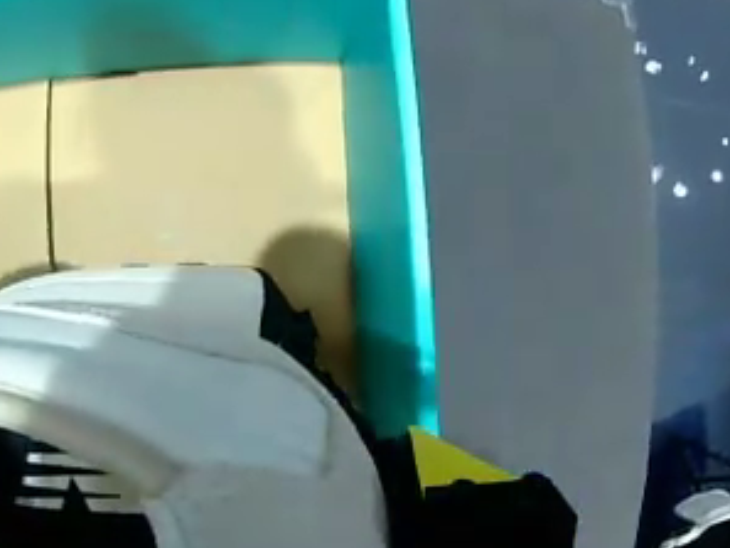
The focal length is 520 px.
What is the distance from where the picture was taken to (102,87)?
312 millimetres

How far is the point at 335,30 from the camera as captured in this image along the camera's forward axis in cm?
28.8

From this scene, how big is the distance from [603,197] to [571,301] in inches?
3.64

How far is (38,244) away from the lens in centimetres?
31.0

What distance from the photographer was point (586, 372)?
411mm

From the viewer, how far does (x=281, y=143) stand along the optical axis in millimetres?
342

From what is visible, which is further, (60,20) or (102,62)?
(102,62)

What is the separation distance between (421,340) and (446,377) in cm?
16.6

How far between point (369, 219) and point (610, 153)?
24.6cm

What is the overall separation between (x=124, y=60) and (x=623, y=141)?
15.88 inches

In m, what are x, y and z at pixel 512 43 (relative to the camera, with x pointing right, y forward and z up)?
(0.120, 0.383, 0.187)

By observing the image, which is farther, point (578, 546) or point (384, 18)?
point (578, 546)

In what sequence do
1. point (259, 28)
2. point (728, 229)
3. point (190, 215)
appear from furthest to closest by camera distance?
1. point (728, 229)
2. point (190, 215)
3. point (259, 28)

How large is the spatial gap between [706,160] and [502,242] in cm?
129.9

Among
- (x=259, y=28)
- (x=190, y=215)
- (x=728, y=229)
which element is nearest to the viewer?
(x=259, y=28)

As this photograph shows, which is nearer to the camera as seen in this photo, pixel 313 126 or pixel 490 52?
pixel 313 126

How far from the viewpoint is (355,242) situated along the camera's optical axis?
0.341 meters

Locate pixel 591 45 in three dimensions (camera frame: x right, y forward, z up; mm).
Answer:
(201, 399, 200)

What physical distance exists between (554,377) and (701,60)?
1429 mm

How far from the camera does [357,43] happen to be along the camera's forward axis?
28.8 centimetres

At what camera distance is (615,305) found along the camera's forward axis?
414 millimetres

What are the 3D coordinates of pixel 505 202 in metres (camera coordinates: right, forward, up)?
(0.107, 0.388, 0.054)

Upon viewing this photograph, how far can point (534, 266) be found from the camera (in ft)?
1.296
